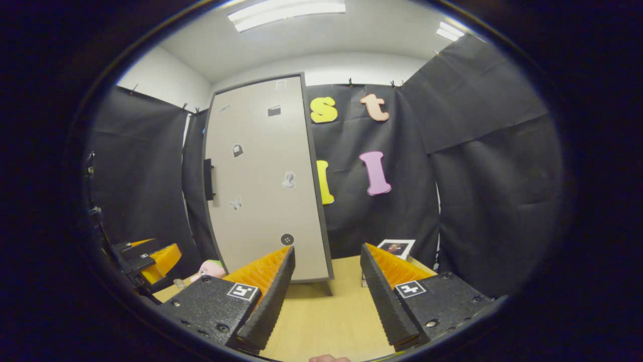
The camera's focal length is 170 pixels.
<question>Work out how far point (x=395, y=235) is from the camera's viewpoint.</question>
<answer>approx. 84.9cm</answer>
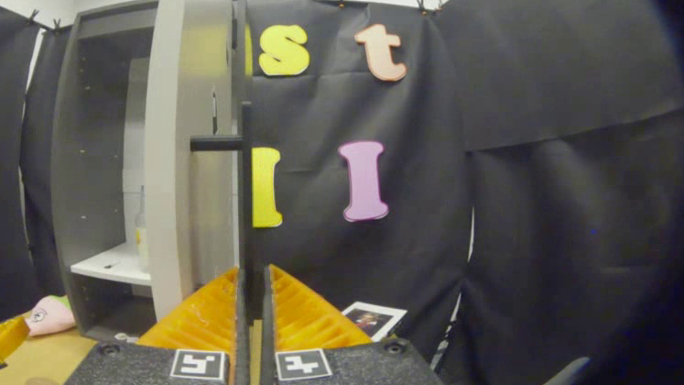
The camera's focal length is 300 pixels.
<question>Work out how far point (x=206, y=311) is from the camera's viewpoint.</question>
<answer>approx. 9.7cm</answer>
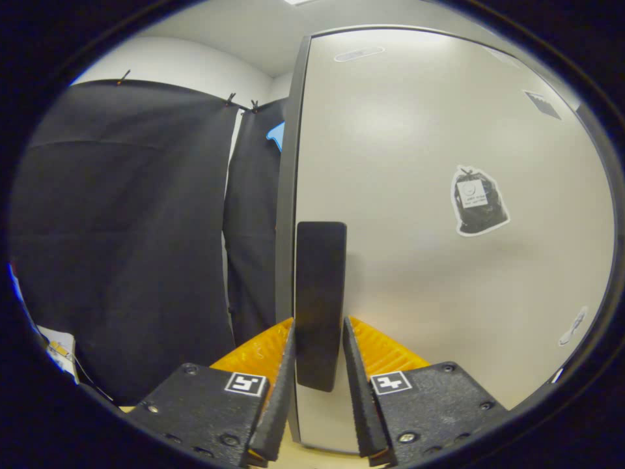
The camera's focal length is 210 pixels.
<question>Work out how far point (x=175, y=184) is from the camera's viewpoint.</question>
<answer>approx. 46.2cm</answer>
